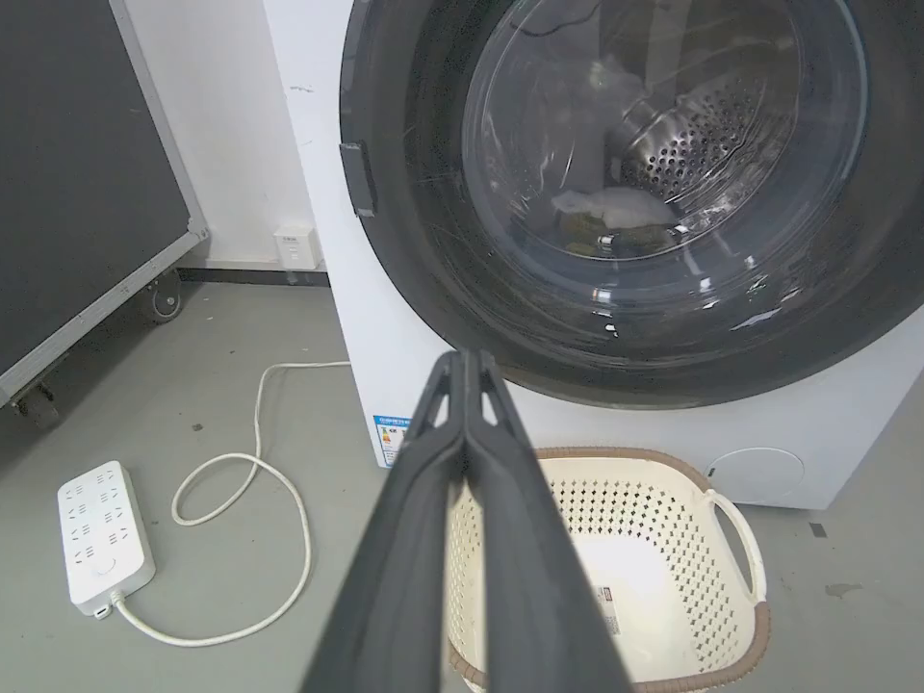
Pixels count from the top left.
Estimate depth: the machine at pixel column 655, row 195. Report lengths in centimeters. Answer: Approximately 43.0cm.
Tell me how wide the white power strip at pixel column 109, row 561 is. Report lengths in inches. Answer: Approximately 4.3in.
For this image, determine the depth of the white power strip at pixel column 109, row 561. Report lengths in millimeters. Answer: Approximately 611mm.
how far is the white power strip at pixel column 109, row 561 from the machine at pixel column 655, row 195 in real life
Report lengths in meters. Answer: Approximately 0.801m.
